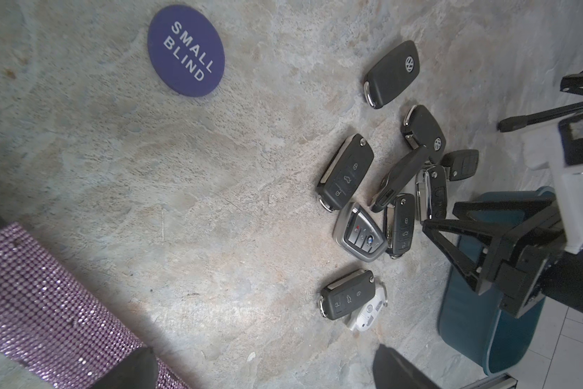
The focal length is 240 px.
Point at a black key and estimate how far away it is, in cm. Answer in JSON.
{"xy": [388, 78], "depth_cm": 21.1}
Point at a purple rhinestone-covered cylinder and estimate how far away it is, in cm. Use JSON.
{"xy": [8, 294], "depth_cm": 10.2}
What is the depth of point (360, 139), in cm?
20.9
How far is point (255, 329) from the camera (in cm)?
20.9
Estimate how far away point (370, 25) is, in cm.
21.0
